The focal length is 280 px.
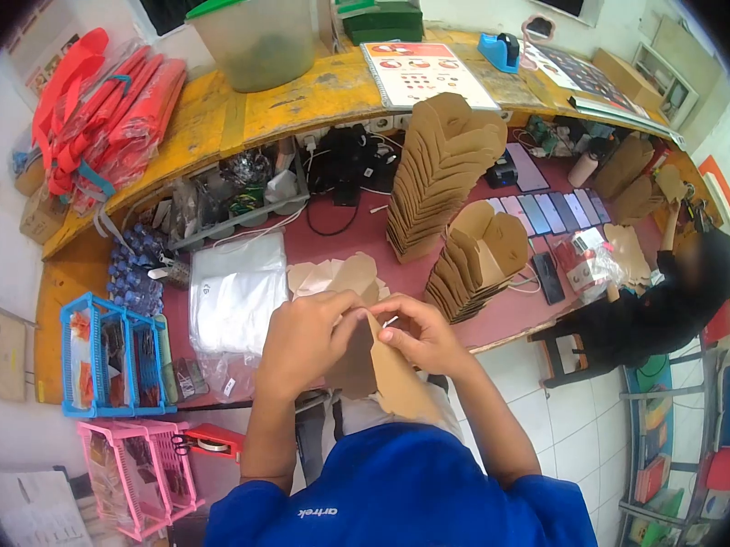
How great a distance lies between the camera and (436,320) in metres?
0.31

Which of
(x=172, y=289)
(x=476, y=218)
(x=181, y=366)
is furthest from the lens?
(x=172, y=289)

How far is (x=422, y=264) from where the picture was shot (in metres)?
0.75

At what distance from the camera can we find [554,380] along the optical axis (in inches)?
48.81

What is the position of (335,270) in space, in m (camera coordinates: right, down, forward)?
(-0.081, -0.009, 0.755)

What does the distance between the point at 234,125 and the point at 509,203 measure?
0.82 meters

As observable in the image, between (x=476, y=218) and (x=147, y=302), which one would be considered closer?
(x=476, y=218)

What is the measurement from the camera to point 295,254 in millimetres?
788

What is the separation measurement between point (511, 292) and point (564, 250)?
10.06 inches

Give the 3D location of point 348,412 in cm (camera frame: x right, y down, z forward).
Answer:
(-3.2, 27.8, 51.2)

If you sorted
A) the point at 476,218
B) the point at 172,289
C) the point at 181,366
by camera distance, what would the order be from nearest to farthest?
1. the point at 476,218
2. the point at 181,366
3. the point at 172,289

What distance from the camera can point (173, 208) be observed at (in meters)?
0.78

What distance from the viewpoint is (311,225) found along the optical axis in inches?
32.46

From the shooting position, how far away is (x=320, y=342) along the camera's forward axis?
26.9 centimetres

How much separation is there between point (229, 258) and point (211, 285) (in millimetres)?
97

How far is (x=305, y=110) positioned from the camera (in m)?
0.44

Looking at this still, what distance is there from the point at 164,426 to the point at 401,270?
2.682 ft

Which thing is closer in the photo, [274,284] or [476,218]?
[476,218]

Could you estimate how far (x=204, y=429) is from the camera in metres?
0.62

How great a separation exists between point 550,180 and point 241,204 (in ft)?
3.54

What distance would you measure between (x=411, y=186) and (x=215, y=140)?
36.8 centimetres

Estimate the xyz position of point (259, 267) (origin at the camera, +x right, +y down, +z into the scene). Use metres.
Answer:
(-0.296, -0.020, 0.751)
